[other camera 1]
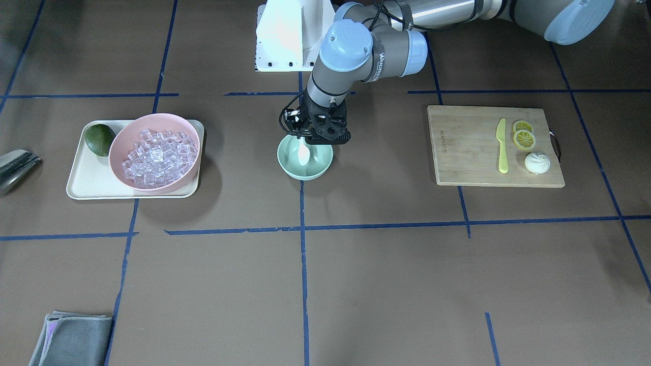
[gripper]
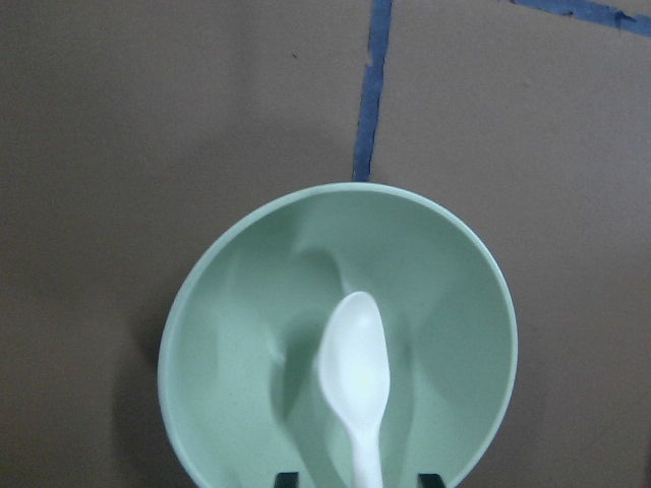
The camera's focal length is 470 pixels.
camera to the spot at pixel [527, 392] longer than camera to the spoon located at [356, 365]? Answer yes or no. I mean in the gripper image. yes
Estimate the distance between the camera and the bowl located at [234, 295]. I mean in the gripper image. Around 7.6in.
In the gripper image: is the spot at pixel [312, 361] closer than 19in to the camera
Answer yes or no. yes
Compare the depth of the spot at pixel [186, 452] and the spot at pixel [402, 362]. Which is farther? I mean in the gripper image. I'd go with the spot at pixel [402, 362].
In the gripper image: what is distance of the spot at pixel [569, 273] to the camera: Somewhere near 9.9in.
